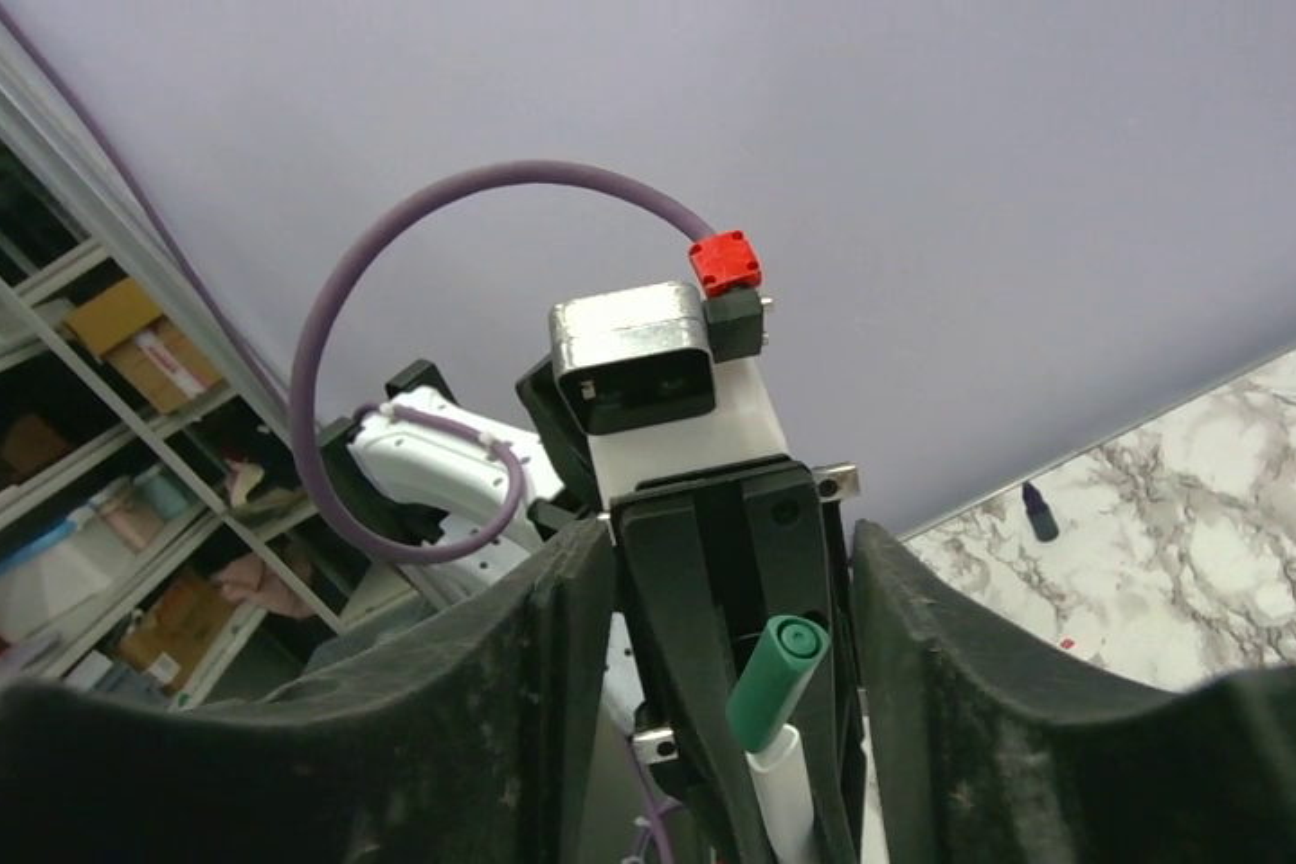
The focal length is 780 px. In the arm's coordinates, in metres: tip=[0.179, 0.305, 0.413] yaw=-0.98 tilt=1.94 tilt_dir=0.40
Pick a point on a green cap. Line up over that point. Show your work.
Green cap: at (794, 639)
Spot straight below the gripper: below the picture
Error right in the picture ≈ 0.004 m
Error up in the picture ≈ -0.010 m (measured parallel to the ground, though from here the point appears above the landing spot)
Picture right, in the arm's axes = (cos(yaw), sin(yaw)) = (cos(-0.98), sin(-0.98)) = (0.557, -0.830)
Picture up, in the arm's axes = (-sin(yaw), cos(yaw)) = (0.830, 0.557)
Move = error right · picture right + error up · picture up = 0.004 · (0.557, -0.830) + (-0.010) · (0.830, 0.557) = (-0.006, -0.009) m
New position = tip + move = (0.179, 0.305) + (-0.006, -0.009) = (0.173, 0.296) m
Length of the move = √((-0.006)² + (-0.009)²) = 0.011 m
Lined up already (within 0.02 m)? 0.011 < 0.02, so yes
